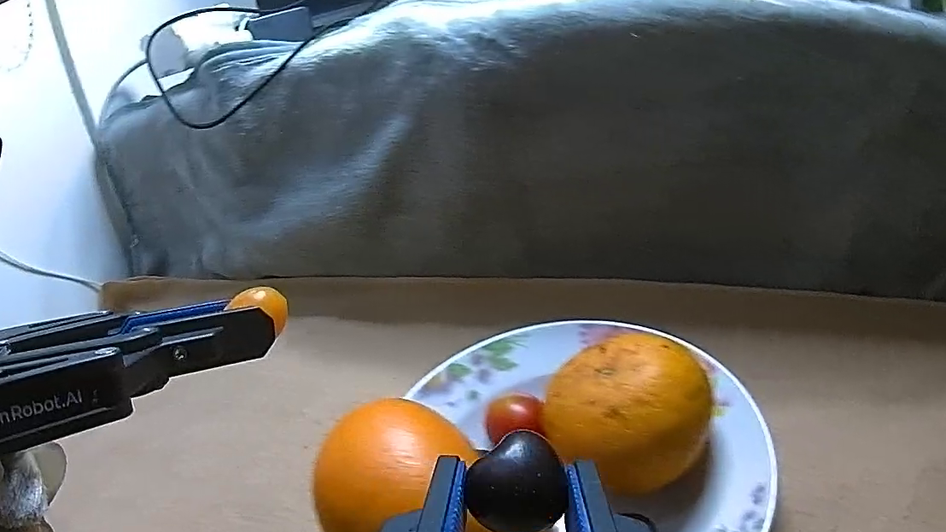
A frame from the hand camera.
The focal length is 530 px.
Query: How wide is the dark plum-like fruit, so I know how far to open the claw? Report lengths in millimeters.
Result: 24mm.
Query: dist the plate at pixel (750, 486) to the dark plum-like fruit at pixel (515, 483)? Report lengths in millimeters.
Result: 129mm.
Query: what is distance of the dark plum-like fruit to the camera
Report lengths in millimeters.
Result: 115mm.
